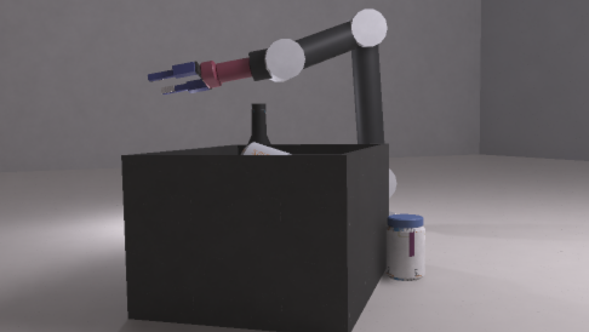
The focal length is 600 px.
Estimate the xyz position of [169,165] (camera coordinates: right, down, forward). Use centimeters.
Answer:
(-16.1, -0.1, 76.3)

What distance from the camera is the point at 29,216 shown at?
175.8cm

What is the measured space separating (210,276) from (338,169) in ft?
0.716

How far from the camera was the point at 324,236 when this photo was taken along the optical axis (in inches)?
28.06

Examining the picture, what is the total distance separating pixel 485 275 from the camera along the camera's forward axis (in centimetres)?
99.6

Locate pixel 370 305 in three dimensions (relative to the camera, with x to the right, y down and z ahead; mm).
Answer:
(107, 198, 838)

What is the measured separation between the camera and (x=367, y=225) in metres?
0.853

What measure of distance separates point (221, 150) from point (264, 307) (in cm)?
40.2

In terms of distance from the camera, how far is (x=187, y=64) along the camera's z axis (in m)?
1.302

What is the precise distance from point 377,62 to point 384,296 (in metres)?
0.705

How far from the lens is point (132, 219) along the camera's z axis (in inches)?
30.84

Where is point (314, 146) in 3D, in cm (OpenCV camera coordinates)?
(3.7, -3.7, 111.0)

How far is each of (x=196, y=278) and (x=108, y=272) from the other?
364 millimetres

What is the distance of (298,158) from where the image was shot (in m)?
0.715

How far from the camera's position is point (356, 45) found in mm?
1412

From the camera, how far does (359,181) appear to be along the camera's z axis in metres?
0.782

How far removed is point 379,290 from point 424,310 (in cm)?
11.5
